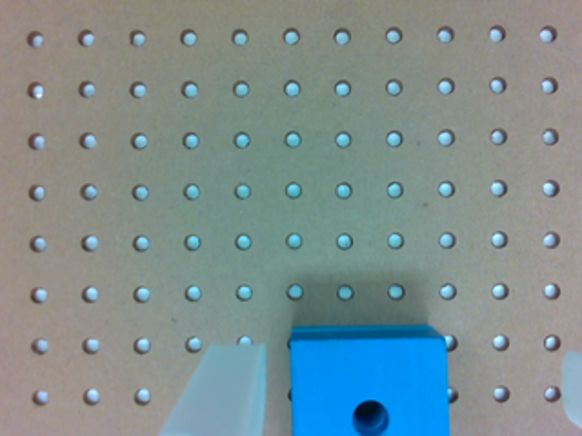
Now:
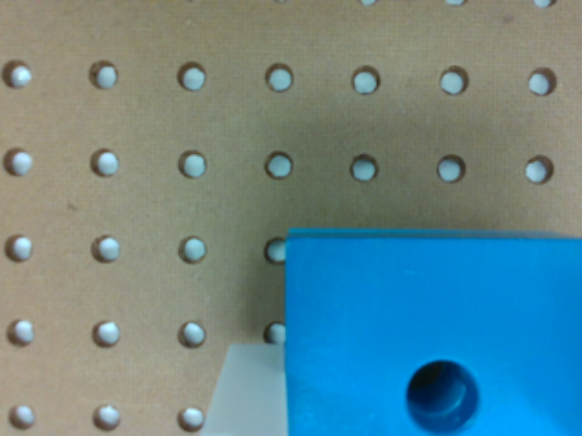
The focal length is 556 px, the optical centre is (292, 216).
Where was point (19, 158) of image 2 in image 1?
[142, 292]
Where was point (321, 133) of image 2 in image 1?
[319, 273]
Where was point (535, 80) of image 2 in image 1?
[444, 238]
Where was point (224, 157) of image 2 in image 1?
[262, 288]
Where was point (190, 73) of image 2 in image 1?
[241, 238]
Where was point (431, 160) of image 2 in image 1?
[384, 287]
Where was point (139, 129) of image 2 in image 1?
[212, 273]
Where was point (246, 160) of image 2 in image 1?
[275, 290]
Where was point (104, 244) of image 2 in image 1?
[192, 341]
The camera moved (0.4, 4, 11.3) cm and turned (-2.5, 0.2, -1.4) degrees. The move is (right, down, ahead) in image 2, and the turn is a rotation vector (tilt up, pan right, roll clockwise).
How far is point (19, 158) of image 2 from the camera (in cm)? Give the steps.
In image 1: (142, 292)
Lens distortion: small
Corrected for the turn = (142, 292) rotated by (2.5, -0.2, 1.4) degrees = (139, 264)
Disparity in x = 139 - 19 = 120 px
Pixels from centre = 139 - 292 = -153 px
Depth = (focal length * move right - pixels from centre * move ahead) / disparity = (556 * 0.4 - (-153) * 11.3) / 120 = (222.4 - (-1728.9)) / 120 = 1951.3 / 120 = 16.3 cm
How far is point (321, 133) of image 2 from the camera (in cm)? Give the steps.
In image 1: (319, 273)
Lens distortion: small
Corrected for the turn = (319, 273) rotated by (2.5, -0.2, 1.4) degrees = (316, 249)
Disparity in y = 249 - 133 = 116 px
Pixels from centre = 249 - 216 = 33 px
Depth = (focal length * move down - pixels from centre * move ahead) / disparity = (556 * 4 - 33 * 11.3) / 116 = (2224 - 372.9) / 116 = 1851.1 / 116 = 16.0 cm
